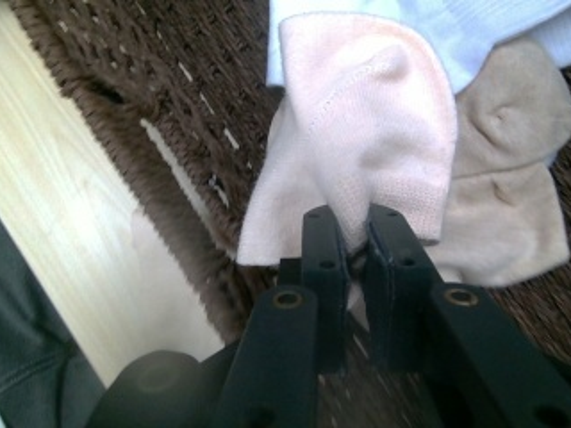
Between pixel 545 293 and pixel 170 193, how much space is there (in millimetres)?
199

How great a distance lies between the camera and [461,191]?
191mm

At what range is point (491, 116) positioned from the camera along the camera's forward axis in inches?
7.07

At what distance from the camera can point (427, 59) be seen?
13.9cm

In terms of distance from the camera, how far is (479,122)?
0.597 ft

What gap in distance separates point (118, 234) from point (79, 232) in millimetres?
30

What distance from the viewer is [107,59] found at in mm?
174

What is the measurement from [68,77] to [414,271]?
0.444 ft

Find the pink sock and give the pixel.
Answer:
(366, 134)

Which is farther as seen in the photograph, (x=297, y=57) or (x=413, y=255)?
(x=297, y=57)

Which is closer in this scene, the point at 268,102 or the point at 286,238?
the point at 286,238

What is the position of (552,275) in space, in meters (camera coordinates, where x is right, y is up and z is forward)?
(0.146, -0.034, 0.200)

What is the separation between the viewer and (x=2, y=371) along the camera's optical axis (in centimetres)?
37.5

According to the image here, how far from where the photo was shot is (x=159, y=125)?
0.187 metres

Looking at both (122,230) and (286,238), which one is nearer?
(286,238)

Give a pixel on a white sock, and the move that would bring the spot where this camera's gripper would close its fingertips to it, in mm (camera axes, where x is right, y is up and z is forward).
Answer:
(493, 29), offset (84, 97, 70)

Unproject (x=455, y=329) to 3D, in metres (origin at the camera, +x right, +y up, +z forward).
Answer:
(0.028, -0.019, 0.061)

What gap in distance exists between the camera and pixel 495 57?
0.182 m

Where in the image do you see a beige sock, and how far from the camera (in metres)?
(511, 179), 0.180 metres

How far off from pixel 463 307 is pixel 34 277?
415 mm
